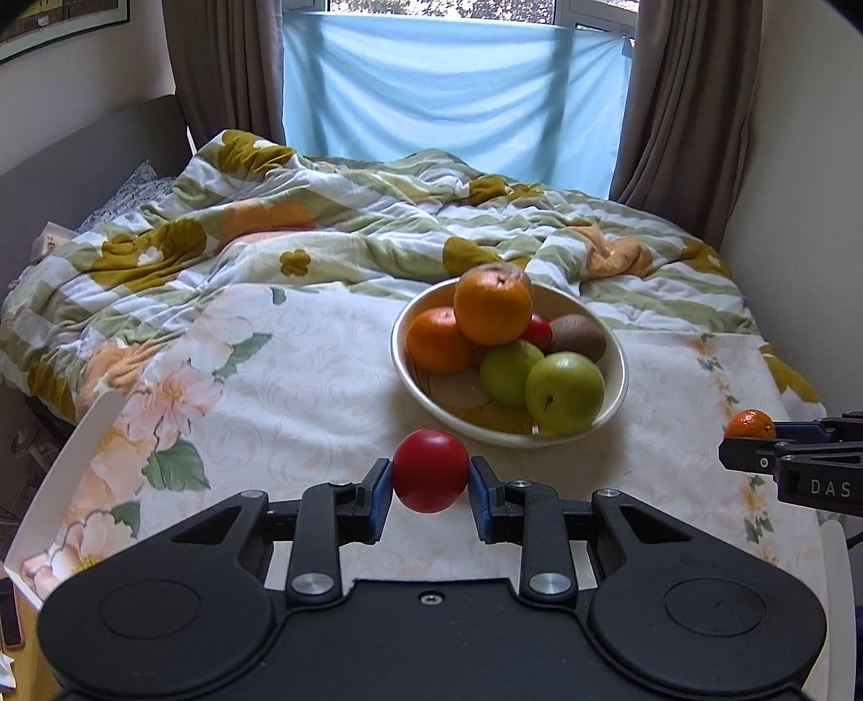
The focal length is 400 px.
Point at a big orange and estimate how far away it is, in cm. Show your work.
Location: (438, 349)
Edge pixels: (420, 313), (454, 372)
Size in pixels = √((454 - 420)² + (372 - 313)²) = 68 px
Actual size ≈ 5.4 cm
Distance = focal length × actual size / size in pixels = 400 × 5.4 / 68 = 31.8 cm
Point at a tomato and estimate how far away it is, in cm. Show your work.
Location: (430, 463)
Edge pixels: (430, 430), (430, 513)
Size in pixels = 513 - 430 = 83 px
Actual size ≈ 3.1 cm
Distance = focal length × actual size / size in pixels = 400 × 3.1 / 83 = 14.9 cm
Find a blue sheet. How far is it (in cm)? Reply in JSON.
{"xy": [526, 103], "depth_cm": 118.9}
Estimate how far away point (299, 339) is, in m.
0.367
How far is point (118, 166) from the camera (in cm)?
92.1
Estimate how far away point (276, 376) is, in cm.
33.4
